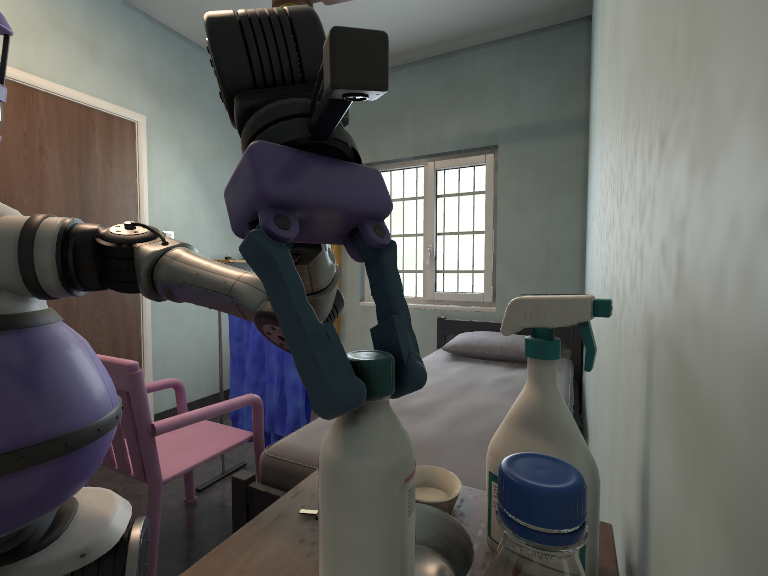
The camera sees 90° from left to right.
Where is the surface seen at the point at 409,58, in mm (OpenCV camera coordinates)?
(196, -1763, 2936)

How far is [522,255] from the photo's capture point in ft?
8.775

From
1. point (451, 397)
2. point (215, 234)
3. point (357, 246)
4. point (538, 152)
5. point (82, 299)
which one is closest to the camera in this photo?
point (357, 246)

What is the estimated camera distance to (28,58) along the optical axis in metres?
1.913

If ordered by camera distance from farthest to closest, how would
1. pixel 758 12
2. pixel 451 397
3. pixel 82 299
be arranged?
pixel 82 299 > pixel 451 397 > pixel 758 12

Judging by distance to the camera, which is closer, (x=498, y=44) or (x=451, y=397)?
(x=451, y=397)

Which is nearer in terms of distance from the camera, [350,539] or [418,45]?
[350,539]

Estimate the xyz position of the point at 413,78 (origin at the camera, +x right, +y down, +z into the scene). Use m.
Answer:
(0.230, -1.635, 2.982)

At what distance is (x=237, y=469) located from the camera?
204.3 centimetres

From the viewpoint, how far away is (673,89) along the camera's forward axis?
26.5 centimetres

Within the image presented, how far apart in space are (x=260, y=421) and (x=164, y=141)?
2.083 meters

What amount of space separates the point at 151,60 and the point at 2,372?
2686 mm

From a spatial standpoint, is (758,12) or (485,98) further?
(485,98)

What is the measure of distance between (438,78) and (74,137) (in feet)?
7.809

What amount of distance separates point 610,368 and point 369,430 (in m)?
0.630

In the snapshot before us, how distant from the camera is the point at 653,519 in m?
0.294

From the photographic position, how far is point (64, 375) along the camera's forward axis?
0.587m

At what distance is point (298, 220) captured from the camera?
0.204 m

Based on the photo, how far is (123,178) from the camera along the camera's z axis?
91.65 inches

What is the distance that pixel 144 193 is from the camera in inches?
95.55

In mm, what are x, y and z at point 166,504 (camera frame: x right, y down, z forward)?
(-996, 992, 1751)

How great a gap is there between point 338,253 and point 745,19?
3.198m

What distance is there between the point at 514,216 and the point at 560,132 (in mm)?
606
